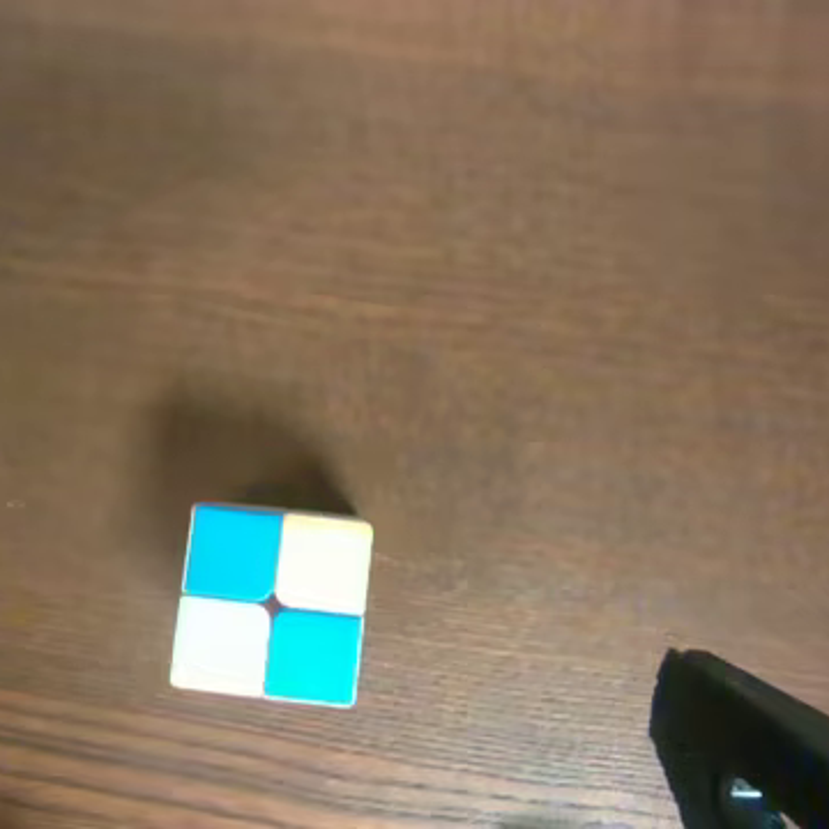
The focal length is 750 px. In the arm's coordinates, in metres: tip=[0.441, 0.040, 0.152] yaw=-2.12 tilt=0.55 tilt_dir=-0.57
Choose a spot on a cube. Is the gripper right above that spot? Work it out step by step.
Cube: at (277, 574)
Spot straight below the gripper: (307, 591)
Gap right in the image ≈ -0.008 m
Gap up in the image ≈ 0.004 m
Image right, in the arm's axes = (cos(yaw), sin(yaw)) = (cos(-2.12), sin(-2.12)) = (-0.522, -0.853)
Image up, in the arm's axes = (-sin(yaw), cos(yaw)) = (0.853, -0.522)
Move = gap right * image right + gap up * image up = -0.008 * (-0.522, -0.853) + 0.004 * (0.853, -0.522) = (0.008, 0.005) m
Target = tip + move = (0.441, 0.040) + (0.008, 0.005) = (0.449, 0.045) m
Distance to move = sqrt(0.008^2 + 0.005^2) = 0.009 m
Lined up (within 0.02 m)? 0.009 < 0.02, so yes
